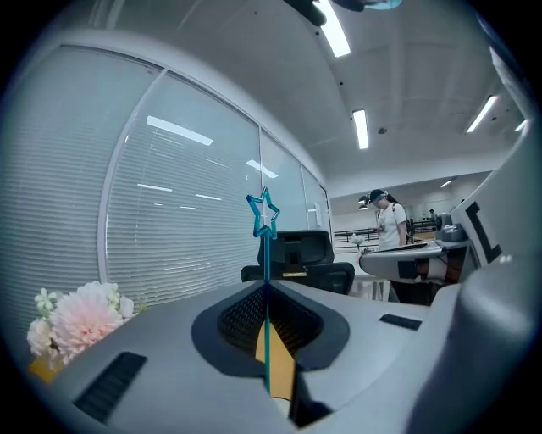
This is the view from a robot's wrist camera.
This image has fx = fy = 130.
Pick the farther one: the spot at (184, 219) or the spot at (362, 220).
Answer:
The spot at (362, 220)
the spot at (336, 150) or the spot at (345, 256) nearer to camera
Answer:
The spot at (345, 256)
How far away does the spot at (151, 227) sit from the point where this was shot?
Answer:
Approx. 0.5 m
